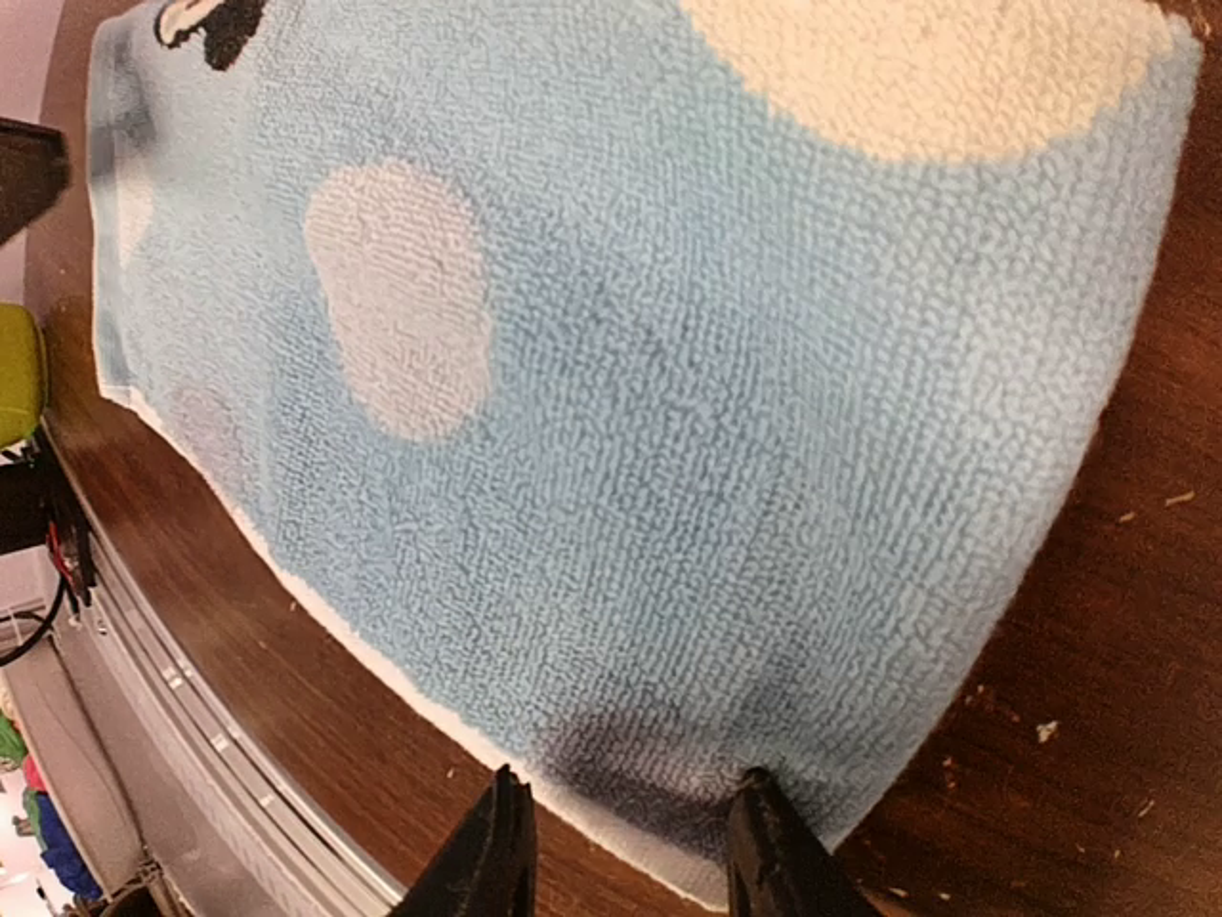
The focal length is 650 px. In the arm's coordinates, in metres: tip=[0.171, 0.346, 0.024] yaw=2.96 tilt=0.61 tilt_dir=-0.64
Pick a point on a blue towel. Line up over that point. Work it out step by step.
Blue towel: at (642, 362)
Going straight down, the gripper lands at: (640, 792)
Offset right in the image ~ 0.004 m
Offset up in the image ~ 0.067 m
Image right, in the arm's axes = (cos(yaw), sin(yaw)) = (cos(2.96), sin(2.96)) = (-0.984, 0.181)
Image up, in the arm's axes = (-sin(yaw), cos(yaw)) = (-0.181, -0.984)
Move = offset right * image right + offset up * image up = 0.004 * (-0.984, 0.181) + 0.067 * (-0.181, -0.984) = (-0.016, -0.065) m
Goal = tip + move = (0.171, 0.346) + (-0.016, -0.065) = (0.155, 0.281) m
Length of the move = sqrt((-0.016)**2 + (-0.065)**2) = 0.067 m
Lined up before the move (within 0.02 m)? 0.067 >= 0.02, so no
